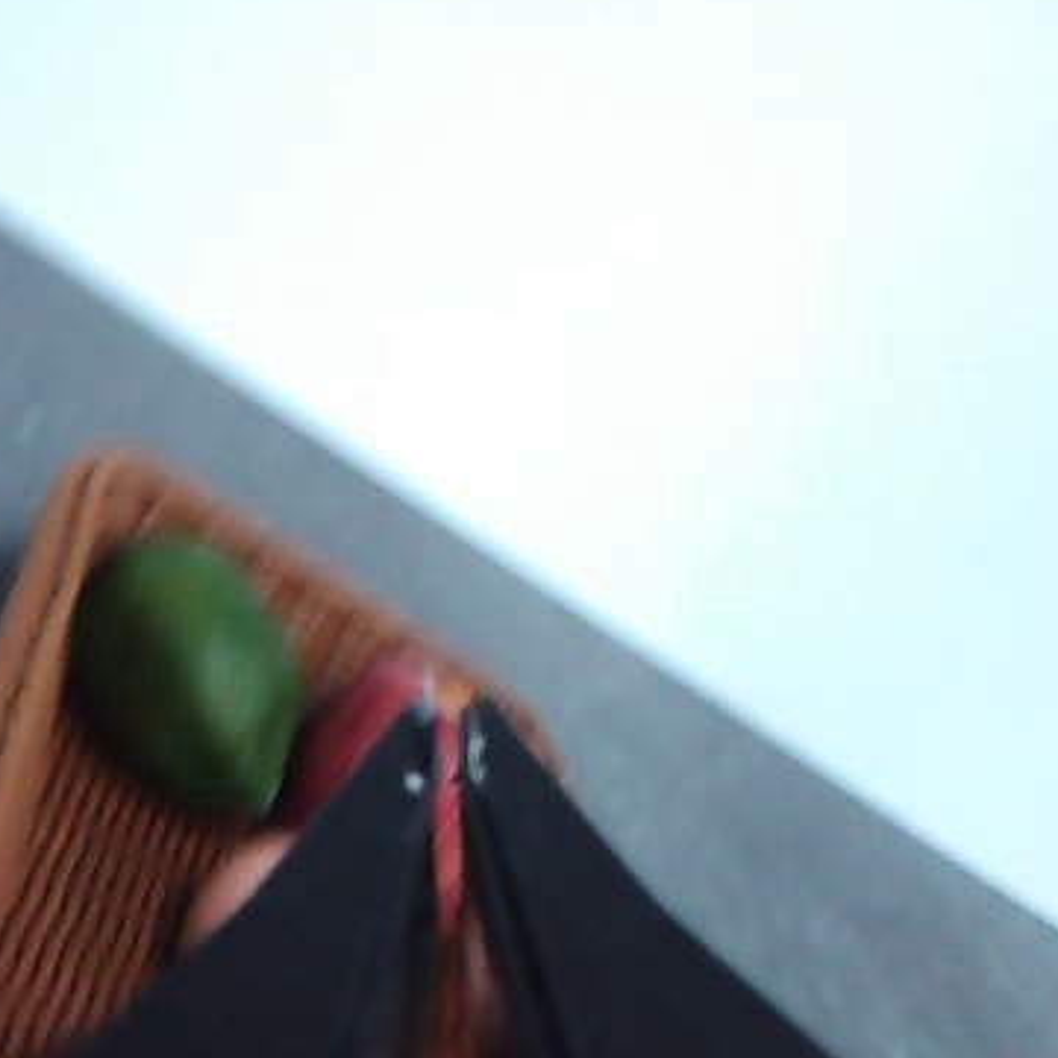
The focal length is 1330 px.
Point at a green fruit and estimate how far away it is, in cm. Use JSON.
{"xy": [177, 648], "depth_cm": 36.7}
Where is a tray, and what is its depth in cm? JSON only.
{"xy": [48, 874], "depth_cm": 33.1}
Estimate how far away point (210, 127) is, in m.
0.71
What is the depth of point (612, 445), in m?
0.81
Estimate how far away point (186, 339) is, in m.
0.75
